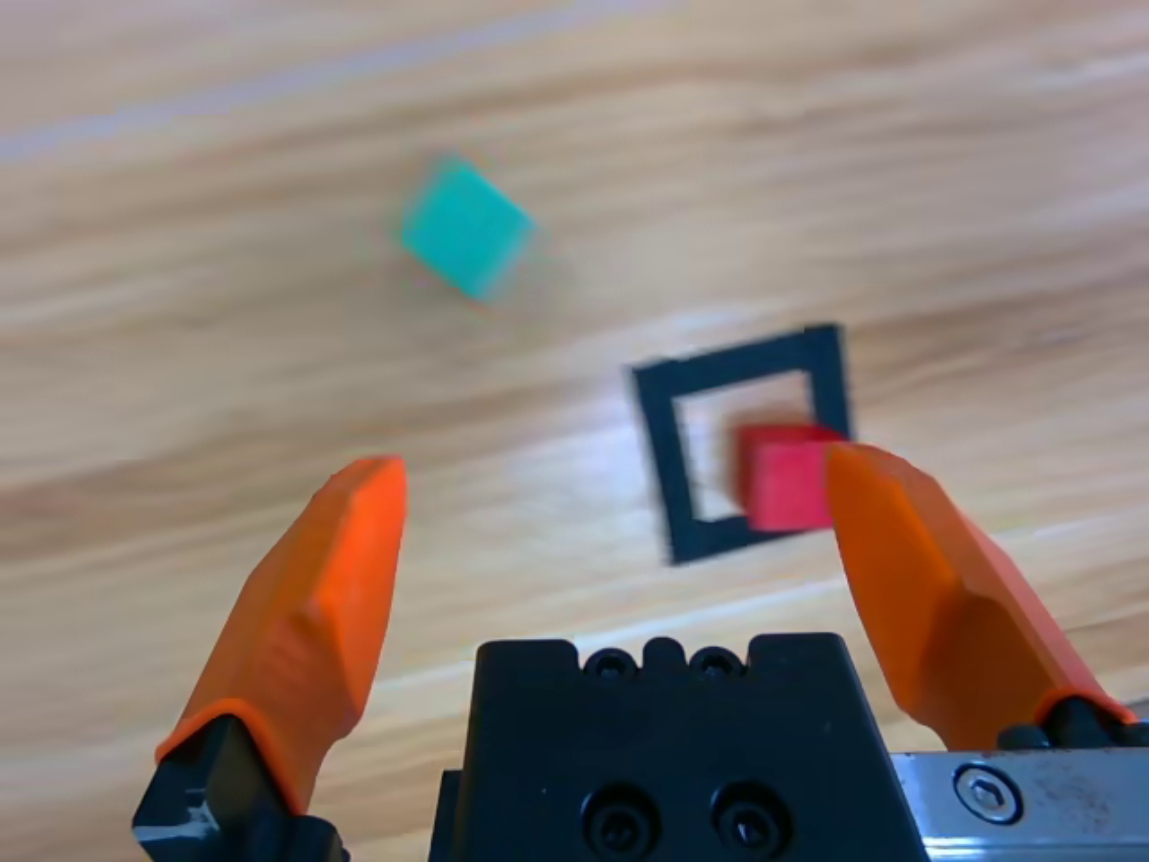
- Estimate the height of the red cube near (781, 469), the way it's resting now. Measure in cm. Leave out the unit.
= 4.5
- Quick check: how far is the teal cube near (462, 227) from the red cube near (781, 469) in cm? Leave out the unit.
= 16.6
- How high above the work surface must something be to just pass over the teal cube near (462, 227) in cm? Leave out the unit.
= 4.1
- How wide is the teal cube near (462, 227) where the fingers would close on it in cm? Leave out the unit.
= 4.3
